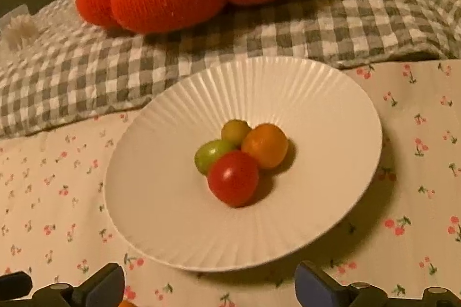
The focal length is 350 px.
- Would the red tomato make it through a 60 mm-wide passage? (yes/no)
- yes
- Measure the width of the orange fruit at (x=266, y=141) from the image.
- 33 mm
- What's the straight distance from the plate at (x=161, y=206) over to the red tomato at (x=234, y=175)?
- 63 mm
